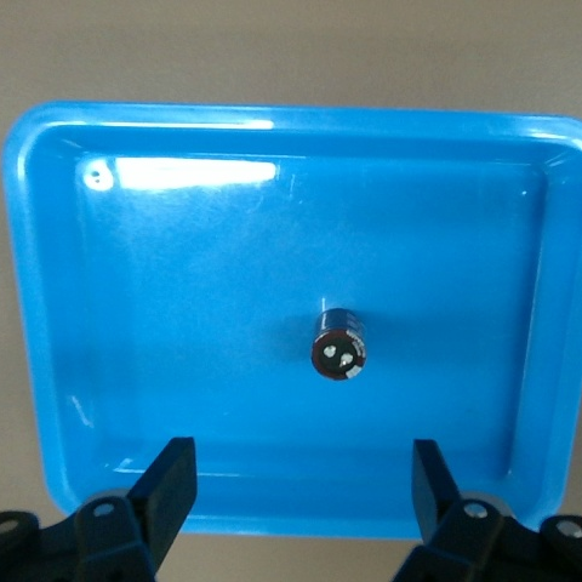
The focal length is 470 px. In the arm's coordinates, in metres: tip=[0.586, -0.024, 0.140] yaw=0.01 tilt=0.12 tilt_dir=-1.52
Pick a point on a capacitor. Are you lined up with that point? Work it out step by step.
Capacitor: pixel (337, 346)
Spot straight below the gripper: (312, 372)
Offset right in the image ≈ 0.013 m
Offset up in the image ≈ 0.015 m
Image right, in the arm's axes = (cos(yaw), sin(yaw)) = (cos(0.01), sin(0.01)) = (1.000, 0.010)
Image up, in the arm's axes = (-sin(yaw), cos(yaw)) = (-0.010, 1.000)
Move = offset right * image right + offset up * image up = 0.013 * (1.000, 0.010) + 0.015 * (-0.010, 1.000) = (0.013, 0.015) m
Target = tip + move = (0.586, -0.024) + (0.013, 0.015) = (0.599, -0.009) m
Distance to move = sqrt(0.013^2 + 0.015^2) = 0.01985 m
Lined up (within 0.02 m)? 0.01985 < 0.02, so yes
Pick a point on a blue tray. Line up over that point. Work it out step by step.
Blue tray: pixel (187, 235)
Spot straight below the gripper: (312, 372)
Offset right in the image ≈ -0.077 m
Offset up in the image ≈ 0.074 m
Image right, in the arm's axes = (cos(yaw), sin(yaw)) = (cos(0.01), sin(0.01)) = (1.000, 0.010)
Image up, in the arm's axes = (-sin(yaw), cos(yaw)) = (-0.010, 1.000)
Move = offset right * image right + offset up * image up = -0.077 * (1.000, 0.010) + 0.074 * (-0.010, 1.000) = (-0.078, 0.073) m
Target = tip + move = (0.586, -0.024) + (-0.078, 0.073) = (0.508, 0.049) m
Distance to move = sqrt((-0.078)^2 + 0.073^2) = 0.107 m
Lined up before moving (within 0.02 m)? 0.107 >= 0.02, so no
